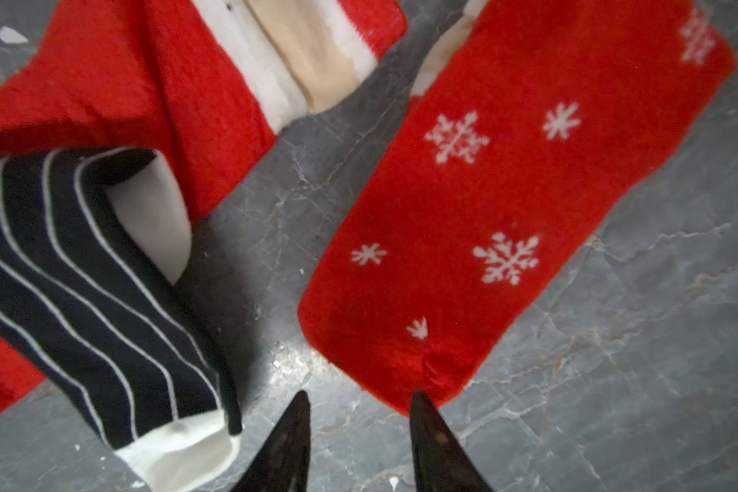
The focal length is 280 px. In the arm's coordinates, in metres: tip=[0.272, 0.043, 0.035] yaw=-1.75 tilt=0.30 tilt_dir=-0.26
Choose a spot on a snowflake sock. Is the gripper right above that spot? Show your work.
Snowflake sock: at (568, 96)
Going straight down, the gripper lands at: (365, 371)
Error right in the picture: about 0.059 m
Error up in the picture: about 0.094 m
Picture right, in the arm's axes = (cos(yaw), sin(yaw)) = (cos(-1.75), sin(-1.75)) = (-0.178, -0.984)
Picture up, in the arm's axes = (-sin(yaw), cos(yaw)) = (0.984, -0.178)
Move = error right * picture right + error up * picture up = 0.059 * (-0.178, -0.984) + 0.094 * (0.984, -0.178) = (0.082, -0.075) m
Goal = tip + move = (0.272, 0.043) + (0.082, -0.075) = (0.354, -0.032) m
Distance to move = sqrt(0.082^2 + (-0.075)^2) = 0.111 m
Lined up (within 0.02 m)? 0.111 >= 0.02, so no
